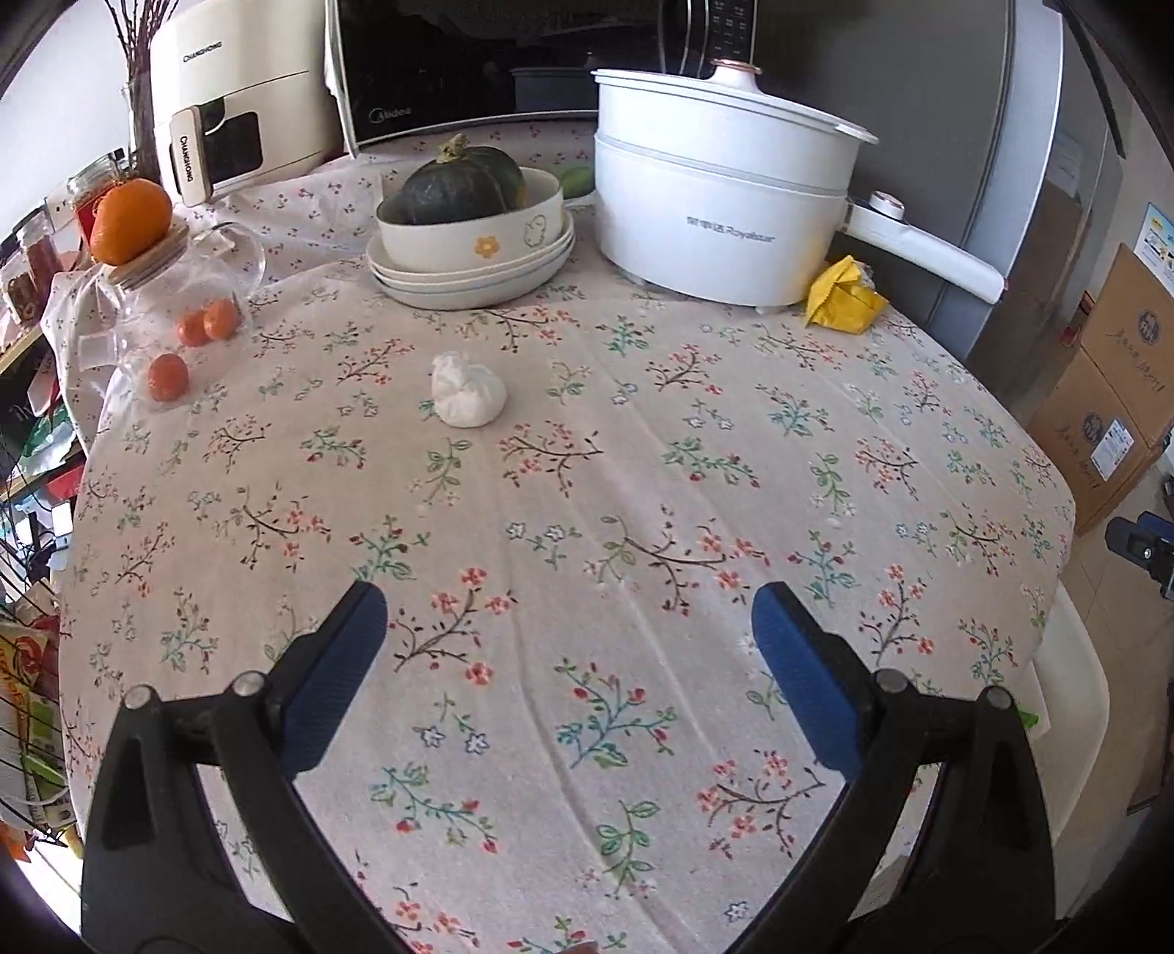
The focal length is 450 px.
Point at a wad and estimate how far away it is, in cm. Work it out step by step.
Location: (467, 388)
Endpoints: (430, 380), (503, 410)
Span in the image = √((503 − 430)² + (410 − 380)²) = 79 px
Physical span ≈ 4.4 cm
Distance = focal length × physical span ÷ span in the image = 450 × 4.4 ÷ 79 = 25.1 cm
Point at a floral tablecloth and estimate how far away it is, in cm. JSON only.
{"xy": [660, 470], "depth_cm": 23.3}
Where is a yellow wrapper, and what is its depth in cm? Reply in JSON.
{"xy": [843, 296], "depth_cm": 30.2}
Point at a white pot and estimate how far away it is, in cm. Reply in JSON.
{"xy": [720, 213], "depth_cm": 26.5}
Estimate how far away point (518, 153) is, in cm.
40.7
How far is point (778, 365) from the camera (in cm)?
29.5
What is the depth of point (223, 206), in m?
0.322
